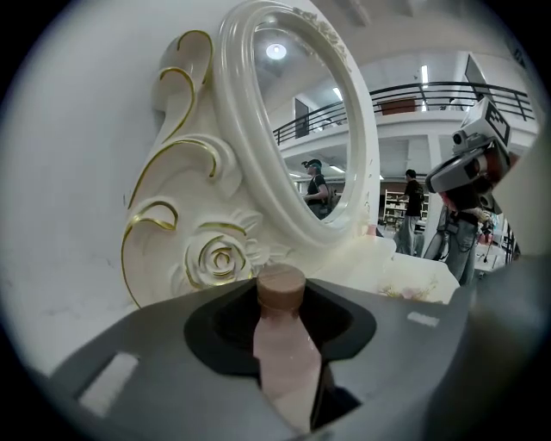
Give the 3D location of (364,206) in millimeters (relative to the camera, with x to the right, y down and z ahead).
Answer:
(331, -47, 433)

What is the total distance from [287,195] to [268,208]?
0.03 m

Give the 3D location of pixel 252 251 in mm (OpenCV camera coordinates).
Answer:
(-26, 37, 140)

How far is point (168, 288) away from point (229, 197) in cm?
9.4

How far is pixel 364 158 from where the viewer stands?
1.246 feet

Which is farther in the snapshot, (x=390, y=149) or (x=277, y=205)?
(x=390, y=149)

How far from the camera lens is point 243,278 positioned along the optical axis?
0.365 ft

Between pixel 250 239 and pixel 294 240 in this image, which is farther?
pixel 294 240

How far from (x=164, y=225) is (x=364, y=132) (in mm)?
585

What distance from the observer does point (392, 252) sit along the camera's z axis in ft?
1.26

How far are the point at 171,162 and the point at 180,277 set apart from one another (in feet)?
0.30

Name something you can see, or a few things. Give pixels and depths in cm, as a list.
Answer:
- carved rose [219,257]: 9.7 cm

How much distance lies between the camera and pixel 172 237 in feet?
0.28

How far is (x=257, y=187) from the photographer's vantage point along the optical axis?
12.4 cm

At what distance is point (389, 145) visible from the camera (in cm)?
236.5

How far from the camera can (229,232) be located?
11.1cm

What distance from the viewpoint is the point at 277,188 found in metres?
0.14

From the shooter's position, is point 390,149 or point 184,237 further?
point 390,149
